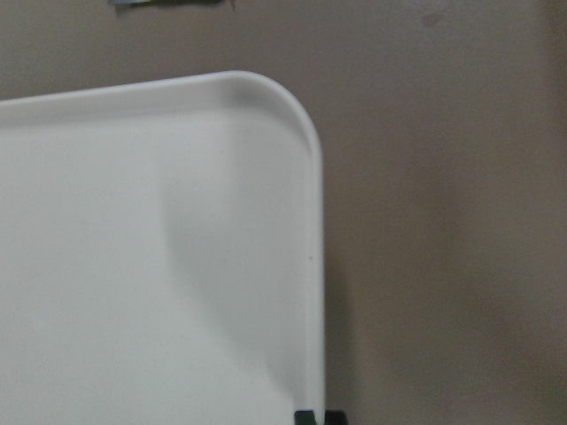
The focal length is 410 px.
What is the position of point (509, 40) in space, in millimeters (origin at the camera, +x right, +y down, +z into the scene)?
(149, -113, 270)

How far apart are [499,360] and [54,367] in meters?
0.28

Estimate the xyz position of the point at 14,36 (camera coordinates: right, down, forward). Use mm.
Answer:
(-260, -168, 392)

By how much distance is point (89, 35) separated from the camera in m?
0.37

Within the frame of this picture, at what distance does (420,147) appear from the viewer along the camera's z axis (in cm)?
29.3

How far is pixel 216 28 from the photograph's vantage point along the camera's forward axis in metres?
0.33

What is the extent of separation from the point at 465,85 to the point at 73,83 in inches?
13.13

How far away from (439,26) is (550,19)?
2.65 inches

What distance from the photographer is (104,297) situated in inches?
7.81

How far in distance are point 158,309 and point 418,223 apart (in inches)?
7.62

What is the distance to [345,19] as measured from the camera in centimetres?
30.0

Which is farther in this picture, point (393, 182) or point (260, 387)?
point (393, 182)

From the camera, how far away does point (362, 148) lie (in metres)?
0.30

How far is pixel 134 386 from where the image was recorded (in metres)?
0.20

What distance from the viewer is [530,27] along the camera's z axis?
0.27 metres

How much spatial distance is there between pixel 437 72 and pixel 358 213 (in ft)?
0.37

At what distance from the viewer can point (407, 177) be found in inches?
11.72

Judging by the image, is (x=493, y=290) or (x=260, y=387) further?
(x=493, y=290)

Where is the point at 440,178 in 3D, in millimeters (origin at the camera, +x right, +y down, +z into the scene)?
(111, -23, 291)

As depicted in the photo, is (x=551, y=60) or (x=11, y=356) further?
(x=551, y=60)

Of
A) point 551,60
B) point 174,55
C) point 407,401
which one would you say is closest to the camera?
point 551,60

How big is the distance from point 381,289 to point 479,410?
0.11m

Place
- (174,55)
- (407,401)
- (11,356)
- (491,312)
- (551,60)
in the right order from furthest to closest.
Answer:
1. (174,55)
2. (407,401)
3. (491,312)
4. (551,60)
5. (11,356)
